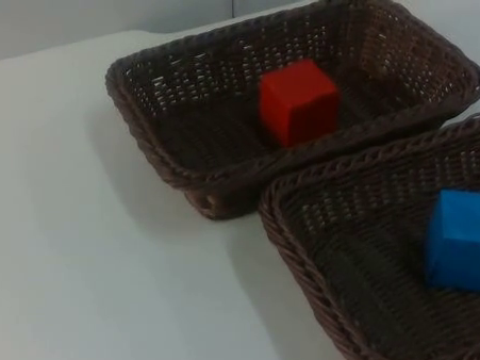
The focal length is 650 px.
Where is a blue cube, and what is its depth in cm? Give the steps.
Location: (470, 240)
Edges: (466, 289), (478, 191)
Apparent size = √((478 − 466)² + (289 − 191)²) = 99 px
True size ≈ 7.0 cm
Distance = focal length × true size ÷ apparent size = 650 × 7.0 ÷ 99 = 46.0 cm
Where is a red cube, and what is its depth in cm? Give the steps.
Location: (299, 101)
Edges: (260, 116), (336, 89)
Apparent size = √((336 − 260)² + (116 − 89)²) = 81 px
True size ≈ 7.2 cm
Distance = focal length × true size ÷ apparent size = 650 × 7.2 ÷ 81 = 57.8 cm
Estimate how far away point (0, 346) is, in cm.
47.6
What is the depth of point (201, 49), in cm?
60.1
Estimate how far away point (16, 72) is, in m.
0.703
